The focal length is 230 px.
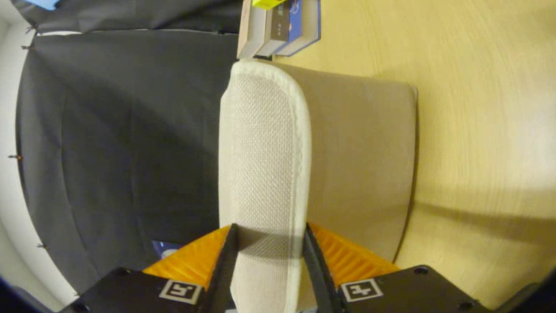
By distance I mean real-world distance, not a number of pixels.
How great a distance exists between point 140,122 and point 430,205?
41.50 inches

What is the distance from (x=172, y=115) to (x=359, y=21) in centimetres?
86.6

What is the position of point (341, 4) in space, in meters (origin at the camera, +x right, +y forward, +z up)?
(0.105, 0.285, 0.275)

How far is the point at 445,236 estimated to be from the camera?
0.164 meters

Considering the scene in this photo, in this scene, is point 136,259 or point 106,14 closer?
point 106,14

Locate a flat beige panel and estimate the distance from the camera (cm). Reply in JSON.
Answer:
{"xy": [363, 162], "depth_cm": 17.6}

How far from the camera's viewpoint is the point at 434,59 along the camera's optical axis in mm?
168

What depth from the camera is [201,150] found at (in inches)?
38.04

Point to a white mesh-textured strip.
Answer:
[264,162]

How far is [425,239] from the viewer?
18.8 cm

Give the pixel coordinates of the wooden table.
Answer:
(493, 47)

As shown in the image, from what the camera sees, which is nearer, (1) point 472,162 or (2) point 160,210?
(1) point 472,162

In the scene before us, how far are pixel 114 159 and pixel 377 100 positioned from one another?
3.659 ft

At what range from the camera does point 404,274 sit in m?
0.073

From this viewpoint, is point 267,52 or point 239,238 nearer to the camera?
point 239,238

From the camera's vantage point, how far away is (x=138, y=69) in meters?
0.830

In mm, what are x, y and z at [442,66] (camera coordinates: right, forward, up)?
(157, 161, 89)

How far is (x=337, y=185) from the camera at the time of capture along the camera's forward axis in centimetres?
16.8

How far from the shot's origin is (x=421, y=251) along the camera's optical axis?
0.190m

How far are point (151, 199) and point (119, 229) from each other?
0.317m
